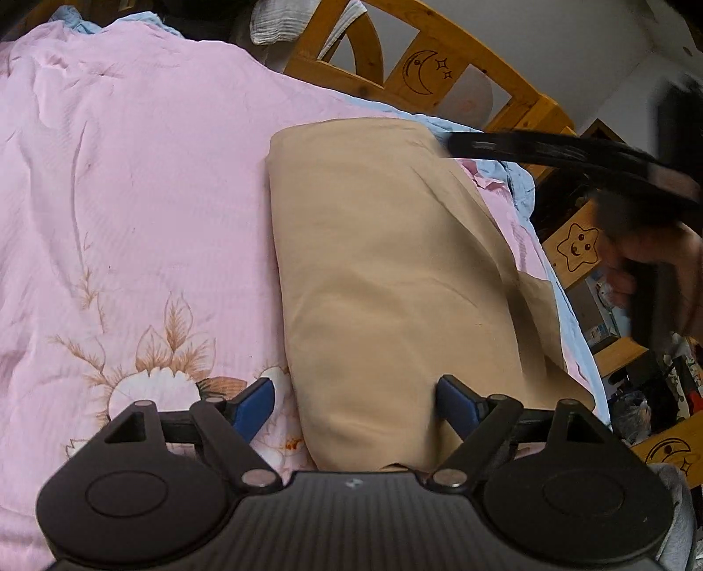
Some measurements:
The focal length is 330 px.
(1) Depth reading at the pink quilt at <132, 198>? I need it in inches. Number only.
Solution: 7.5
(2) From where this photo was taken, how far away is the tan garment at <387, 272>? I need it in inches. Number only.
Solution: 6.6
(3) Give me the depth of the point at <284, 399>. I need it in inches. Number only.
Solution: 7.1
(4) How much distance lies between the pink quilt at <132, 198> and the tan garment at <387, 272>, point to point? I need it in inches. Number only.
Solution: 7.6
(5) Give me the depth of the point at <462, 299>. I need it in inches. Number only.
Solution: 7.0
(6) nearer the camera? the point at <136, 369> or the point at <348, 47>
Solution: point at <136, 369>
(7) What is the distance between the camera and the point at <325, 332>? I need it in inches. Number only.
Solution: 5.9
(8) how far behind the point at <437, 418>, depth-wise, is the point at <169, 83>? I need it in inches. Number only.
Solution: 5.4
